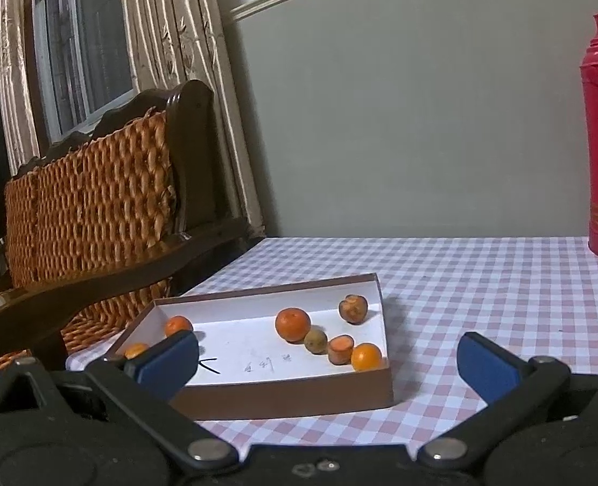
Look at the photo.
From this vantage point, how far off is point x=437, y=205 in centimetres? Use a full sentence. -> The distance between the lens and point x=437, y=205 is 72.6 centimeters.
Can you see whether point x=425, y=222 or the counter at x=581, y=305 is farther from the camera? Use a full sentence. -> Comparing the counter at x=581, y=305 and point x=425, y=222, the more distant object is point x=425, y=222.
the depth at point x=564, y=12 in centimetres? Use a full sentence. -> From the look of it, point x=564, y=12 is 47.2 centimeters from the camera.
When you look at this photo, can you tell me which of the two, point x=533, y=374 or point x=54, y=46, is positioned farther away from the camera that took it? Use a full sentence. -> When point x=533, y=374 and point x=54, y=46 are compared by camera distance, the farther is point x=54, y=46.
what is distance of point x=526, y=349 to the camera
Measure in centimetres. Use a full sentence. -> Relative to the camera, point x=526, y=349 sits at a depth of 35.0 centimeters.
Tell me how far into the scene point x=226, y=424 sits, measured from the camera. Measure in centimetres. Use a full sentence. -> From the lens, point x=226, y=424 is about 34.7 centimeters away.
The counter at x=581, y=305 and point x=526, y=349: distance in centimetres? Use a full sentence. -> Going straight from the counter at x=581, y=305 to point x=526, y=349 covers 11.3 centimeters.
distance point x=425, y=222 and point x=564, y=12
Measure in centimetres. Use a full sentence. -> The real-world distance between point x=425, y=222 and point x=564, y=12 is approximately 47.9 centimeters.
